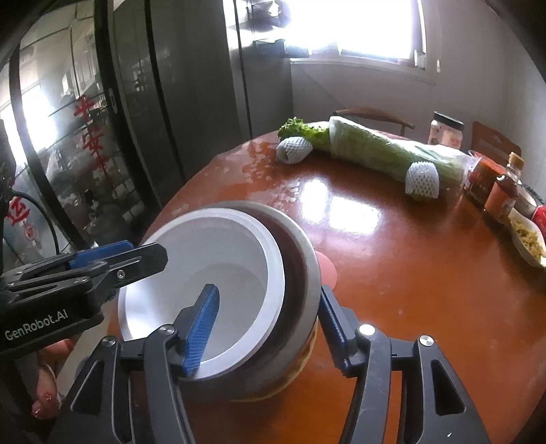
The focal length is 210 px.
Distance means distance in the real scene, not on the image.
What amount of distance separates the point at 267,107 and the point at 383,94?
72.5 centimetres

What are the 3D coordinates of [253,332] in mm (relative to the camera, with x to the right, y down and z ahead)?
(-7, 44, 86)

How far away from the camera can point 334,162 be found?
401 millimetres

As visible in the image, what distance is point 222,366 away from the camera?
0.07 m

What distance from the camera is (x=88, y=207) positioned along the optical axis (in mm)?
957

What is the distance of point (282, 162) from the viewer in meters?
0.41

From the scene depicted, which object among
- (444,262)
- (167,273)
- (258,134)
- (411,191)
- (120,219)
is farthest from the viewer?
(120,219)

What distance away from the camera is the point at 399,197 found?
30.3 cm

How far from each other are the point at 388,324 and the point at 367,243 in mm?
106

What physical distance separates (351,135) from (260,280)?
0.33 m

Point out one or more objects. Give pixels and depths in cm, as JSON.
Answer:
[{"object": "white bowl", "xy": [212, 246], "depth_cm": 15.3}, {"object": "bagged leafy vegetable", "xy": [375, 150], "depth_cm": 32.3}]

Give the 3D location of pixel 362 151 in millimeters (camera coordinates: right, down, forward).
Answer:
(173, -152, 342)

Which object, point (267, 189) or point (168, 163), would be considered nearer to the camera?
point (267, 189)

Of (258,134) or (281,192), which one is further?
(258,134)

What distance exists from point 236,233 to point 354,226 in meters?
0.18

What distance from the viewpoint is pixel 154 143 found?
111.4 cm

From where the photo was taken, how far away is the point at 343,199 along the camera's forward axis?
30.8 cm

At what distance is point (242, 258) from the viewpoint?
0.492ft
